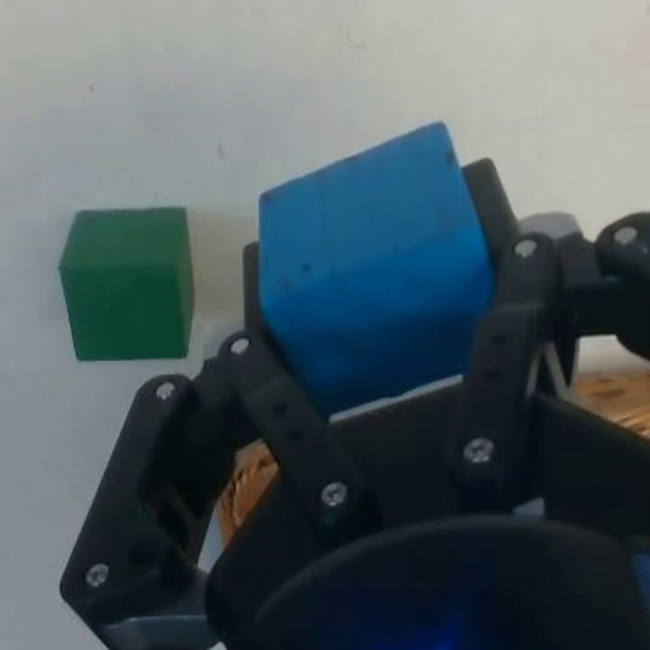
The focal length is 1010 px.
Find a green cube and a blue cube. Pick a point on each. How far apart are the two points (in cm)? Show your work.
Green cube: pixel (127, 261), depth ≈ 41.9 cm
Blue cube: pixel (383, 325), depth ≈ 18.4 cm
Gap across the image ≈ 8.7 cm
Depth gap = 41.9 - 18.4 = 23.5 cm
Total distance = √(gap across the image² + depth gap²) = √(8.7² + 23.5²) = 25.1 cm
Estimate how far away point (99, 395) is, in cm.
51.9
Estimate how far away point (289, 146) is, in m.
0.433
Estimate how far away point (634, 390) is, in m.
0.475
